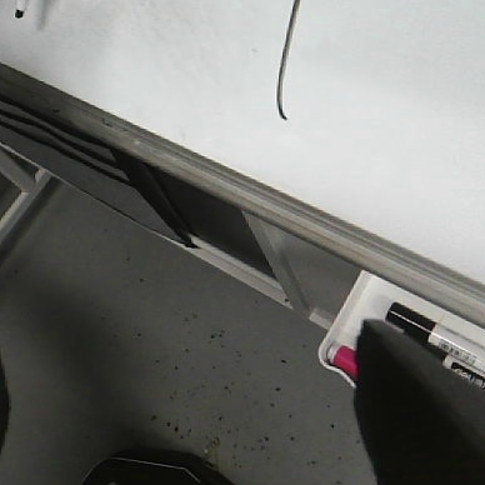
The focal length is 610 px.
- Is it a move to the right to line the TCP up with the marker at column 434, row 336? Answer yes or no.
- yes
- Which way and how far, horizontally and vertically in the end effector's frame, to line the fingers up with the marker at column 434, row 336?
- right by 17.8 cm; down by 15.8 cm
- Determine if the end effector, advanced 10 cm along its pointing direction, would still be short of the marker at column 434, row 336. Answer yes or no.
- yes
